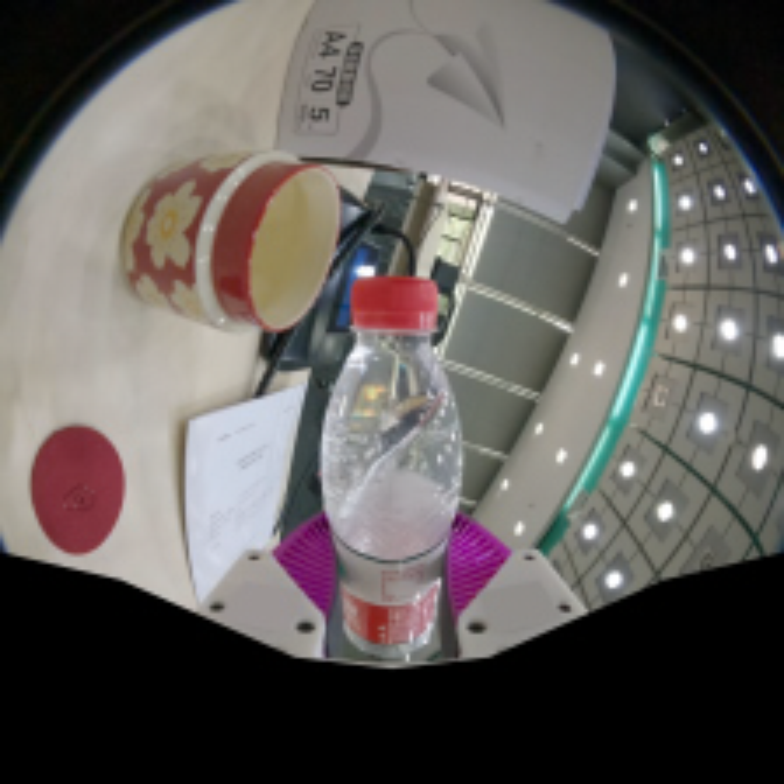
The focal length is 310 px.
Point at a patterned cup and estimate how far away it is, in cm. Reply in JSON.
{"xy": [246, 239], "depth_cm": 8.4}
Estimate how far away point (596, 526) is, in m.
2.23
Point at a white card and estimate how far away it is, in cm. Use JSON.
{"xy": [239, 456], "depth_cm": 28.3}
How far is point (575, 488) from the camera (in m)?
2.97
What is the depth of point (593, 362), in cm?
337.4
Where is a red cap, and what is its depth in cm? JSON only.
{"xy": [376, 302], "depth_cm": 9.3}
